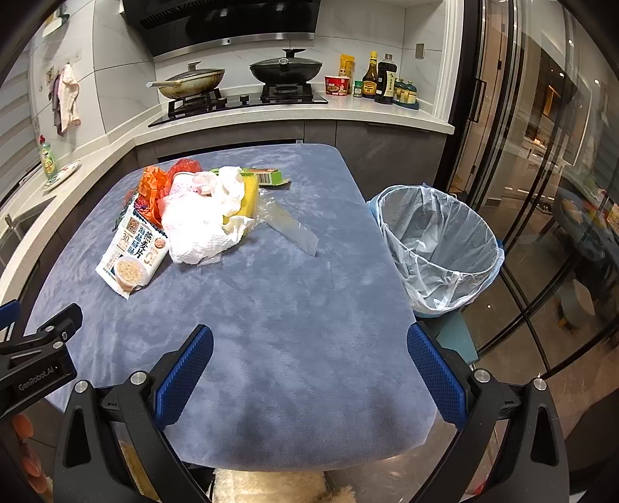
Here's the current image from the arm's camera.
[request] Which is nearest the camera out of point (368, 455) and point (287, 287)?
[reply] The nearer to the camera, of point (368, 455) and point (287, 287), is point (368, 455).
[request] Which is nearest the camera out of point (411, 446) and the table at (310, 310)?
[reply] The nearer to the camera, of point (411, 446) and the table at (310, 310), is point (411, 446).
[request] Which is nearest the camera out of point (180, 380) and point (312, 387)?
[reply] The nearer to the camera, of point (180, 380) and point (312, 387), is point (180, 380).
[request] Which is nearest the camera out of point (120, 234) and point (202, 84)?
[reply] The nearer to the camera, of point (120, 234) and point (202, 84), is point (120, 234).
